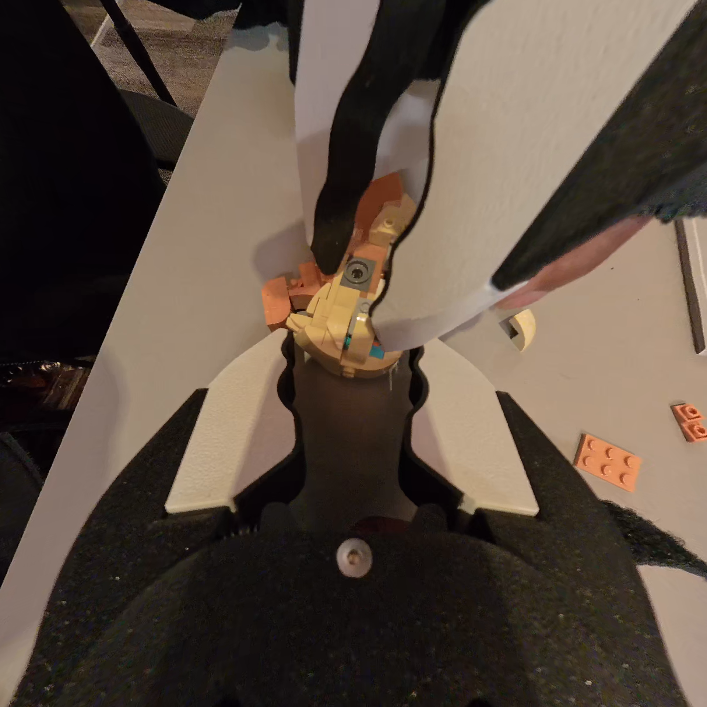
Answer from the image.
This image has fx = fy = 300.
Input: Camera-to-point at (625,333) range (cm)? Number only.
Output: 15.3
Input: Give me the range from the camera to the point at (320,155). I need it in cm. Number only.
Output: 8.2
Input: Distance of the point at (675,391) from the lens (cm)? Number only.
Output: 14.4
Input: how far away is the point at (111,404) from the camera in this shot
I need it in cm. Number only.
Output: 15.9
